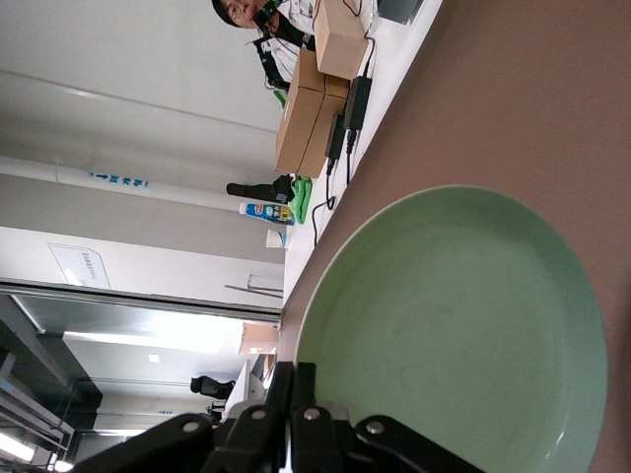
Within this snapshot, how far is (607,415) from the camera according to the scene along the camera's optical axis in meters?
0.223

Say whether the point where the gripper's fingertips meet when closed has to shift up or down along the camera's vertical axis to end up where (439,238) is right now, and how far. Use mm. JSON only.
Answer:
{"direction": "up", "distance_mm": 63}

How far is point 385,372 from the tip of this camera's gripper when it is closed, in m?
0.052

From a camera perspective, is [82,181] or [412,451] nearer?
[412,451]

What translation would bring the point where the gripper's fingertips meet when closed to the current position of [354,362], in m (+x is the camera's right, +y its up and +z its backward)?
(0.028, 0.002, -0.024)

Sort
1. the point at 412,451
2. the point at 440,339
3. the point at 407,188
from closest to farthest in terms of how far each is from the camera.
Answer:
the point at 412,451 → the point at 440,339 → the point at 407,188

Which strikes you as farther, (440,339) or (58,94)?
(58,94)

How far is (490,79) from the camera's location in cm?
38.2

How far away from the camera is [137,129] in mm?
2814

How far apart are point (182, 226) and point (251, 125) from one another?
3.030ft

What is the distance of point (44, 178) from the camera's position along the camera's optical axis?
2.807m

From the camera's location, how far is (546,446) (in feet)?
0.636

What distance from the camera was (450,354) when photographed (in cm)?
19.9

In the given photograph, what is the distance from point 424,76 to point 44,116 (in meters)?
3.135

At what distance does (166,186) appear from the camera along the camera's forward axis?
9.658 feet

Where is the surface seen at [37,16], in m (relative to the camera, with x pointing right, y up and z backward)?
(-1.690, 1.353, -2.292)

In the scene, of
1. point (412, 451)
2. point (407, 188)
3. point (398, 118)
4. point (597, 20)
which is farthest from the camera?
point (398, 118)

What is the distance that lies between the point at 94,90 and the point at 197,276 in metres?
1.503

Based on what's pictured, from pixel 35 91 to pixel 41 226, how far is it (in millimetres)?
931

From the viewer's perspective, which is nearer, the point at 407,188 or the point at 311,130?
the point at 407,188

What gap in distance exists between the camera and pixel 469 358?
0.200 meters

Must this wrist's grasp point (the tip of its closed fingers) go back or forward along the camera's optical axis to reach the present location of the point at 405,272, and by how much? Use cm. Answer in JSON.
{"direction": "forward", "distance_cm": 3.3}

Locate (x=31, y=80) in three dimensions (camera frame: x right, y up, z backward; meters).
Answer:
(-1.938, 1.083, -2.555)

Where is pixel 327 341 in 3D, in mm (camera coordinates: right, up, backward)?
(4, -49, -185)

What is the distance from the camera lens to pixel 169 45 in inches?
94.63

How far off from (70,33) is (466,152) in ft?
9.340

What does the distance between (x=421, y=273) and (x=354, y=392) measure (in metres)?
0.069
